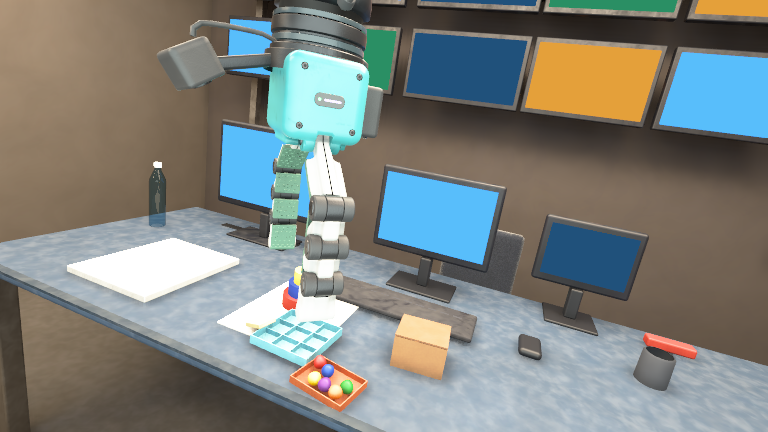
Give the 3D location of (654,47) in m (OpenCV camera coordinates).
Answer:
(1.439, -0.896, 1.968)

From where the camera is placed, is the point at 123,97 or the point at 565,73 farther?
the point at 123,97

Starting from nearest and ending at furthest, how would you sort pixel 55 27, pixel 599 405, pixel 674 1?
pixel 599 405, pixel 674 1, pixel 55 27

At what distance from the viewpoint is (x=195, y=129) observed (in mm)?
3395

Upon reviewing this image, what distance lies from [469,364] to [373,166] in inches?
84.09

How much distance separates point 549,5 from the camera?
2092 mm

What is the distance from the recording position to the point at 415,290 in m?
1.459

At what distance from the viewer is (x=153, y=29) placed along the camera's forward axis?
2.833m

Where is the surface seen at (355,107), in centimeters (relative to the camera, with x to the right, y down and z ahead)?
(-1.8, -6.9, 23.4)

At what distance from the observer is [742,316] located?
7.586 ft

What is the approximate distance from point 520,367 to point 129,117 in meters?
3.140

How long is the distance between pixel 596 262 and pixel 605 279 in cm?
7.0

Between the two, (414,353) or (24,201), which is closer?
(414,353)

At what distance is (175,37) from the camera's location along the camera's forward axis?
118.65 inches

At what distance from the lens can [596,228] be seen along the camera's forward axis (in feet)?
4.405

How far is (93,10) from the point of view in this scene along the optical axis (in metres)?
2.438

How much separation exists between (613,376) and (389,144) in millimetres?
2188

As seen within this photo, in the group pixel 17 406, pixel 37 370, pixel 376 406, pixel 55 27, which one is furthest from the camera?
pixel 55 27

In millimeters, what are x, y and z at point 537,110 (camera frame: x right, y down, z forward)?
(918, -631, 2214)

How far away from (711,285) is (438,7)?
8.058 ft

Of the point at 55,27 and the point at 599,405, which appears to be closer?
the point at 599,405

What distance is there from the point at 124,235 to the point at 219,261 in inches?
20.15

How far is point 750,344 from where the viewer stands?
91.44 inches
